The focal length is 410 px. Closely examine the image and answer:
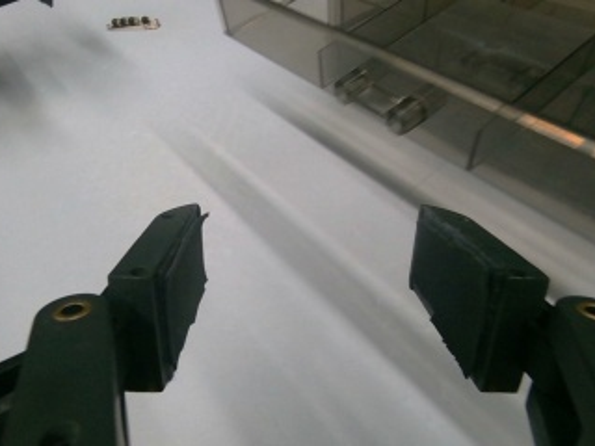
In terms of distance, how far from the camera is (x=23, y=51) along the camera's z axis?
365mm

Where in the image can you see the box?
[497,56]

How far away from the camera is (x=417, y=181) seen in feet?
0.745

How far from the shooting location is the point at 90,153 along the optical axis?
0.865 feet

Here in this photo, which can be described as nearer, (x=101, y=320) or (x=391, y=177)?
(x=101, y=320)

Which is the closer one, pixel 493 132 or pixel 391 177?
pixel 493 132

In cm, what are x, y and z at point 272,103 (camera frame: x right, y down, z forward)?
(-1.8, -8.4, 28.3)

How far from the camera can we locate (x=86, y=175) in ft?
0.819

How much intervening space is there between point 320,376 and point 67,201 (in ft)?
0.592

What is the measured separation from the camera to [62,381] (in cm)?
5.1

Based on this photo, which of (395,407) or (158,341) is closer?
(158,341)

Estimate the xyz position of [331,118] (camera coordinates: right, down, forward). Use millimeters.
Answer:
(22, -69, 267)

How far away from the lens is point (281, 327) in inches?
6.99

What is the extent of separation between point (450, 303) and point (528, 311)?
16 millimetres

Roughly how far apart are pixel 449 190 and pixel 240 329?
0.431 feet

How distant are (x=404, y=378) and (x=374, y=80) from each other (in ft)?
0.373

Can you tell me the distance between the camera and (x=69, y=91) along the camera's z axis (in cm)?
31.3

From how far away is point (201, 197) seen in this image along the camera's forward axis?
0.756 feet
